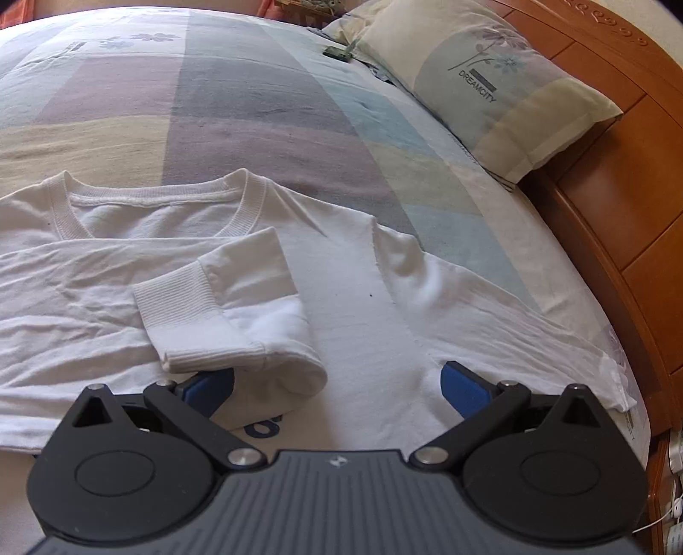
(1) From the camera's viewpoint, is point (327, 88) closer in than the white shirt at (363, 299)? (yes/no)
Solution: No
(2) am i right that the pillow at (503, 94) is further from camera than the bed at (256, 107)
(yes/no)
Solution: Yes
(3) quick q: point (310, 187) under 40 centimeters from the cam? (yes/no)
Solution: Yes
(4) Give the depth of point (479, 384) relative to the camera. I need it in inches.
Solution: Approx. 4.2 inches
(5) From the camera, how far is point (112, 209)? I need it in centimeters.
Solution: Approx. 17.9 centimeters
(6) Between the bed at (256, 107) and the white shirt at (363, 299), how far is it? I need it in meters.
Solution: Approx. 0.285 meters
